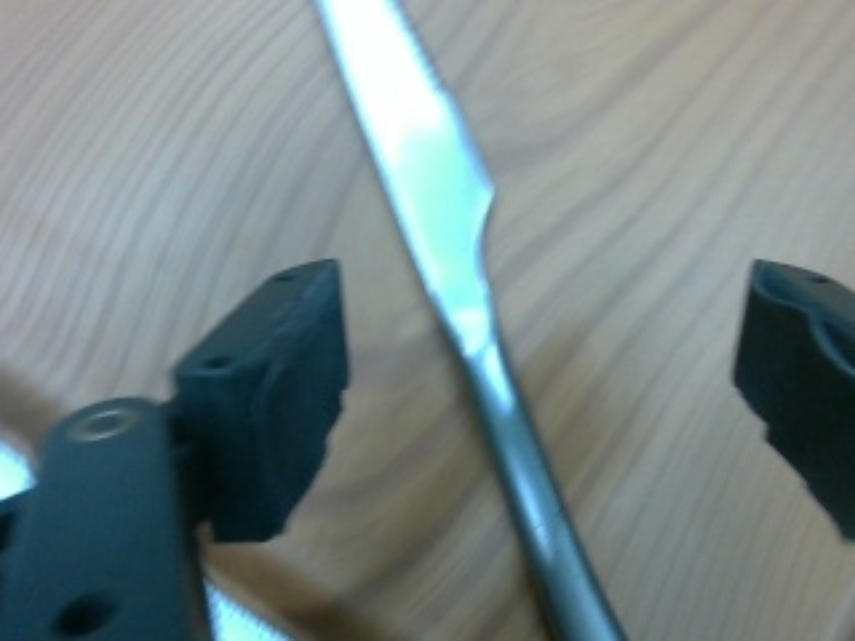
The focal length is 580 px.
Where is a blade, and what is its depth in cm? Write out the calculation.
Location: (428, 164)
Endpoints: (372, 149), (459, 115)
Apparent size = √((459 − 372)² + (149 − 115)²) = 93 px
Real size ≈ 2.2 cm
Depth = focal length × real size / apparent size = 580 × 2.2 / 93 = 13.7 cm
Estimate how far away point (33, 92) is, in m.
0.13
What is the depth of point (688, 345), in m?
0.14
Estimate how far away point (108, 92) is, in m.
0.13
